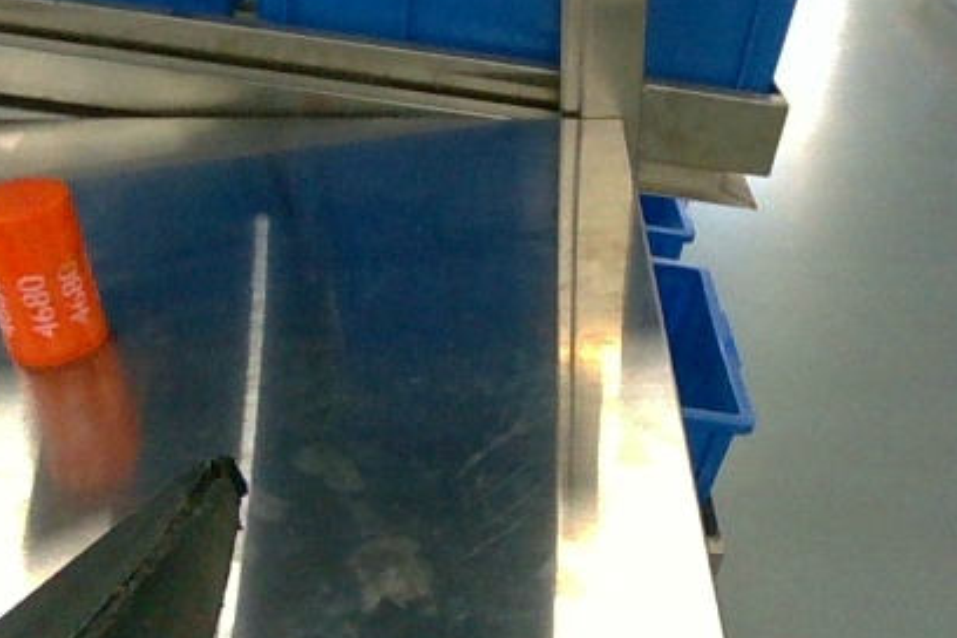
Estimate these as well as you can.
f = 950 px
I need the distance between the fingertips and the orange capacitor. 0.418 meters.
